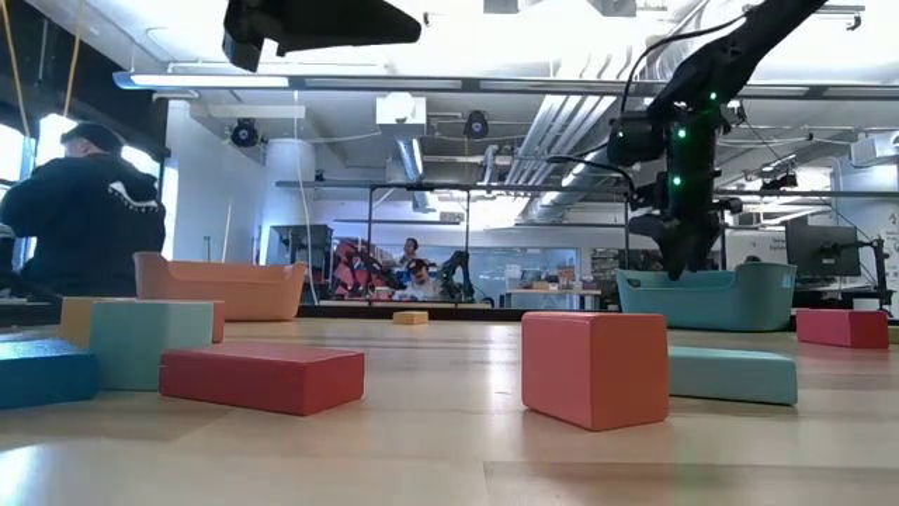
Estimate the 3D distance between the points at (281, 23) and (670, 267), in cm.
55.9
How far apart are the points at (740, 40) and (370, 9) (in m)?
0.485
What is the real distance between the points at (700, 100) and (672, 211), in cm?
13.8
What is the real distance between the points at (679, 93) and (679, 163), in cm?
8.5
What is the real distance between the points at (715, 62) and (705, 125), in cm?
7.2
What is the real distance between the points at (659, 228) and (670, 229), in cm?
1.2
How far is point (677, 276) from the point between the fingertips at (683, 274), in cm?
2.8
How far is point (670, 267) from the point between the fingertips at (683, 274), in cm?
3.4
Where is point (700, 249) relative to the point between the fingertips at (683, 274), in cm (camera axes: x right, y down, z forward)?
2.0, -3.5, -0.6
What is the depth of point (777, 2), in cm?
50.3
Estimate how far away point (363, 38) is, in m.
0.248
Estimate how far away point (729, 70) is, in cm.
53.3
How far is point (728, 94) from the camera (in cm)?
56.6
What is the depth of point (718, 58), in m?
0.534
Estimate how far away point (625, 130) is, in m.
0.621
